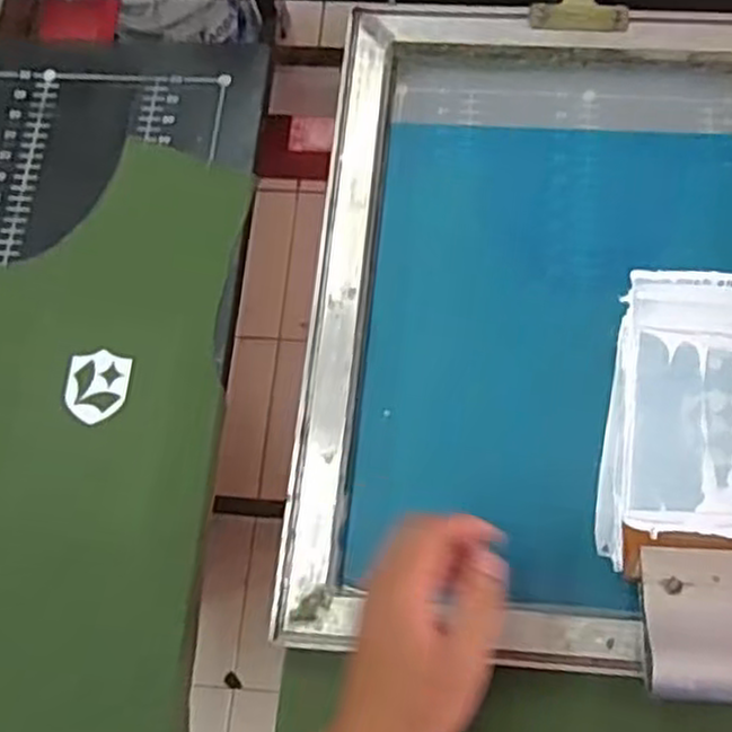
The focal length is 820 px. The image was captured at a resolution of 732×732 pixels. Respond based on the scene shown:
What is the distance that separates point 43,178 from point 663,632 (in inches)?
24.33

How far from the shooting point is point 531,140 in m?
0.686

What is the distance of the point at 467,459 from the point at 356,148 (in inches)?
10.61

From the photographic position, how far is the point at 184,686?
1.979 ft

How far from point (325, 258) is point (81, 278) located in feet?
0.697

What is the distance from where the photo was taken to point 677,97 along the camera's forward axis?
0.674m

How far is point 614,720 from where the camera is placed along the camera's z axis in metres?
0.546

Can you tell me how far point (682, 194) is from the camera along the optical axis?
2.122ft

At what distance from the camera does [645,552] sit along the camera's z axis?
21.99 inches

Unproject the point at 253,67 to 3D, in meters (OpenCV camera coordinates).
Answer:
(-0.096, -0.267, 0.737)

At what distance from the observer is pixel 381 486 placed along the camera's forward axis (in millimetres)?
621

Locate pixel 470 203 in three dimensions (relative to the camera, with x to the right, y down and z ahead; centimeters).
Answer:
(9.0, -13.5, 67.1)

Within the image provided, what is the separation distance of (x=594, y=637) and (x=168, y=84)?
57.9 cm

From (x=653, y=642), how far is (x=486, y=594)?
154mm

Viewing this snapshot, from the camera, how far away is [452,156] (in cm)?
68.9

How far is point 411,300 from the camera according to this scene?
2.140 feet

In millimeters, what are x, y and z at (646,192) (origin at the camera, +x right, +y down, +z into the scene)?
(231, -142, 650)
